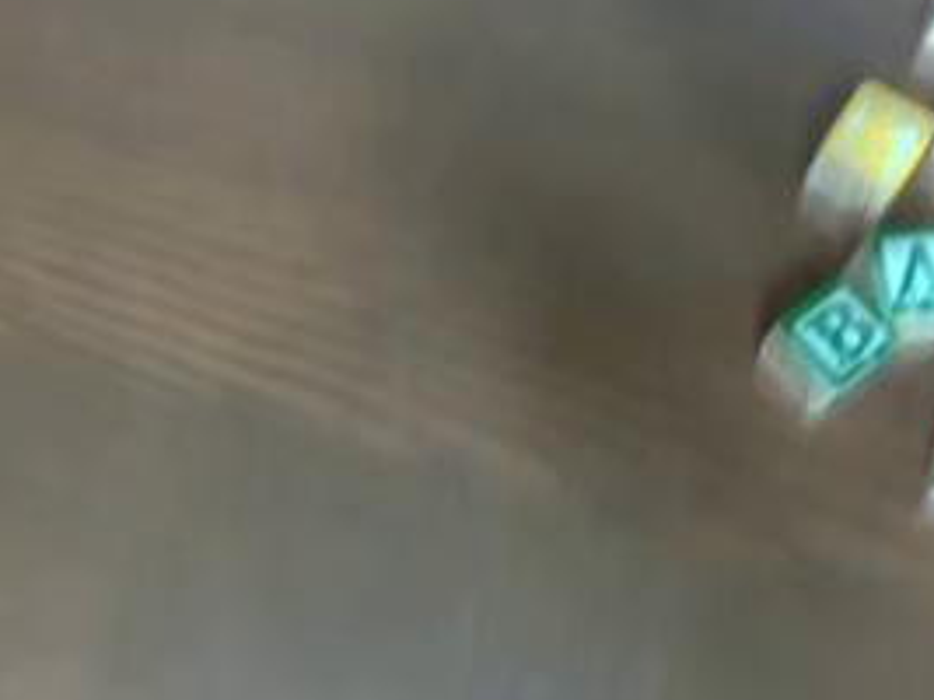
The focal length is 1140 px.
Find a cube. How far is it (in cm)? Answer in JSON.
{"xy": [823, 351], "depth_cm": 37.3}
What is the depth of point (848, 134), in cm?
39.0
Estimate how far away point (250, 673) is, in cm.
39.0
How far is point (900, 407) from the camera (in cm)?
39.7
